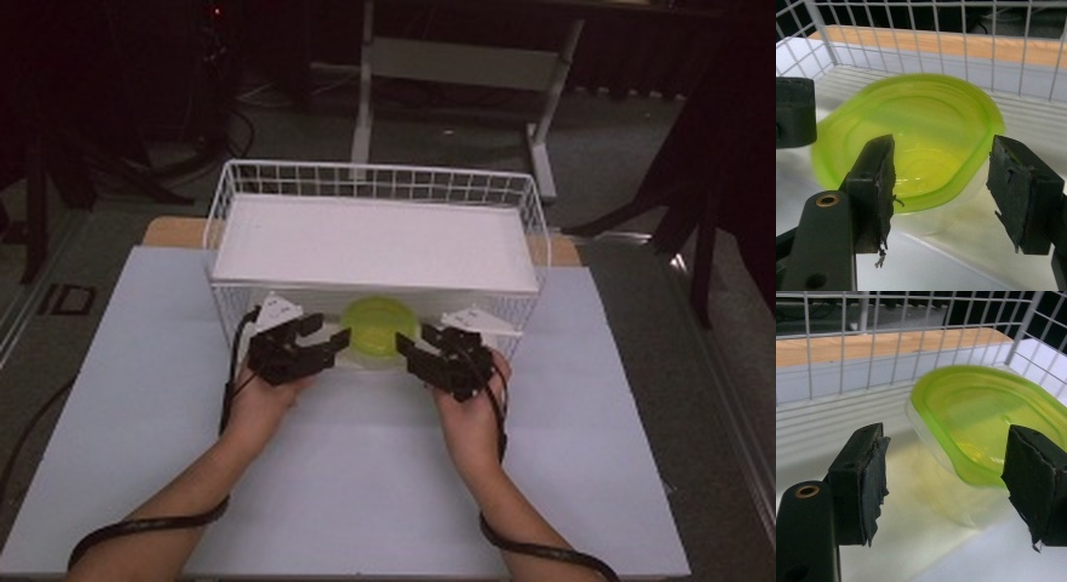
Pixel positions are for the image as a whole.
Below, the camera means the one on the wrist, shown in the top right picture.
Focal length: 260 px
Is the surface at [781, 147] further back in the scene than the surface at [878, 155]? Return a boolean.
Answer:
true
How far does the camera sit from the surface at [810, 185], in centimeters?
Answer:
about 23.3 centimetres
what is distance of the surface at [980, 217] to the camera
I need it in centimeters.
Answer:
about 17.1 centimetres
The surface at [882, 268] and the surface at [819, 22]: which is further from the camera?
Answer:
the surface at [819, 22]
